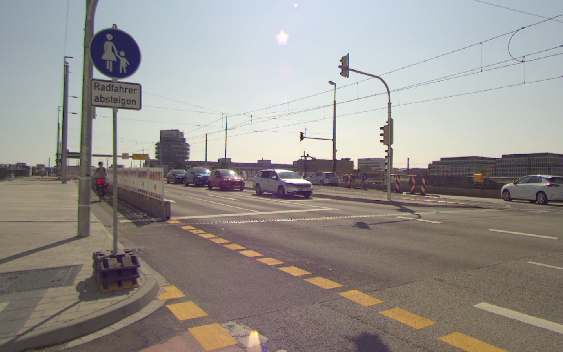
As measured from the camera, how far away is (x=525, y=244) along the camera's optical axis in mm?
7647

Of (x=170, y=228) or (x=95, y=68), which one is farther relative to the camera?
(x=170, y=228)

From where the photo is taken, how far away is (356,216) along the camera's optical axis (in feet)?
38.2

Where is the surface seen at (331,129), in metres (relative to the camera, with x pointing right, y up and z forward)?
(6.01, 5.34, 46.53)

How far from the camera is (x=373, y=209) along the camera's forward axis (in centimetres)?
1359

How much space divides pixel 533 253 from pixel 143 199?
12122 mm

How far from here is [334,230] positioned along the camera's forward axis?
9.32m

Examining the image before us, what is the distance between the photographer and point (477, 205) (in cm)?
1482

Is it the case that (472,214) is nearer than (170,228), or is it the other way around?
(170,228)

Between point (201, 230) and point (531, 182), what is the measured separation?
17961 mm

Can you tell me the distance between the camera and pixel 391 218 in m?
11.2

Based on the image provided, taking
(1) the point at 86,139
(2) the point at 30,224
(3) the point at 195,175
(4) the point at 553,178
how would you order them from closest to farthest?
(1) the point at 86,139, (2) the point at 30,224, (4) the point at 553,178, (3) the point at 195,175

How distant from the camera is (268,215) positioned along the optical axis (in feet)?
39.3

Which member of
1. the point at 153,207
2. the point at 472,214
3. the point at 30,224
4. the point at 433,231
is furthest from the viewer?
the point at 153,207

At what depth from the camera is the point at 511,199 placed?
18436mm

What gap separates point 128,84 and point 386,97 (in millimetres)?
14912

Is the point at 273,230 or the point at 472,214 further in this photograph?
the point at 472,214

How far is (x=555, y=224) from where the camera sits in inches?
402

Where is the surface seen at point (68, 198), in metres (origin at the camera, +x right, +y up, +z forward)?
(-8.52, -0.86, 15.37)

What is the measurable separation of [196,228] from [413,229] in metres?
5.30

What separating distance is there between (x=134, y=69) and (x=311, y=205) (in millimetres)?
10413

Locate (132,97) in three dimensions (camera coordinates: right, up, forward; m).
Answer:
(-1.86, 0.94, 4.79)

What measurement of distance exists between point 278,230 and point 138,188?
803cm
